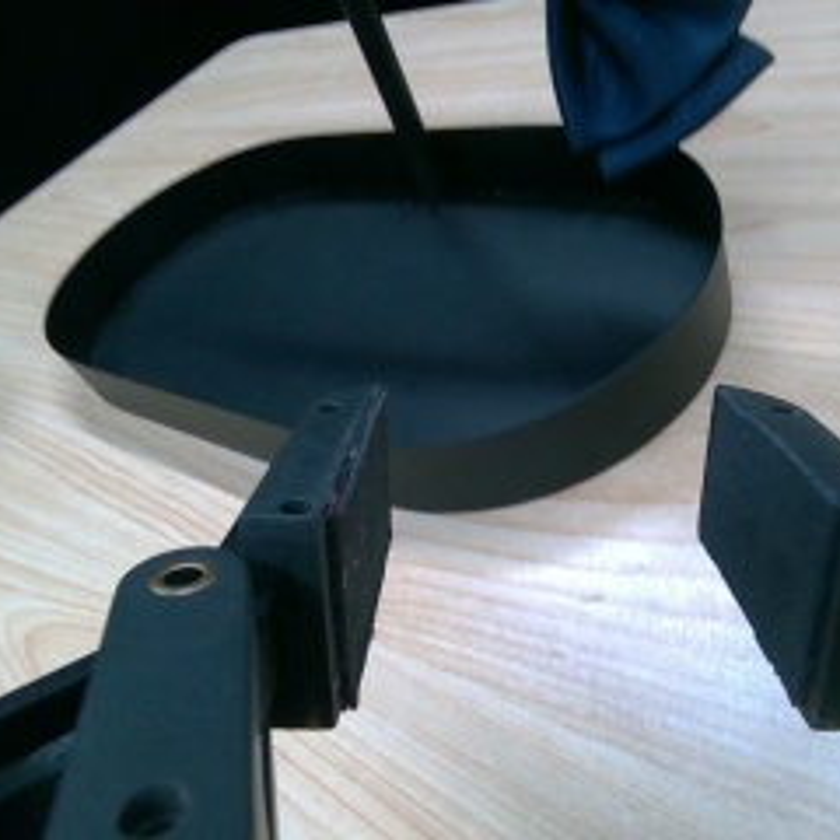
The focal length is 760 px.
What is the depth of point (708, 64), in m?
0.182
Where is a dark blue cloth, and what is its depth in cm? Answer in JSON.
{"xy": [652, 61], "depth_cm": 18.3}
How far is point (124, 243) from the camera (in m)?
0.370
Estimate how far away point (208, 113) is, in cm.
54.4
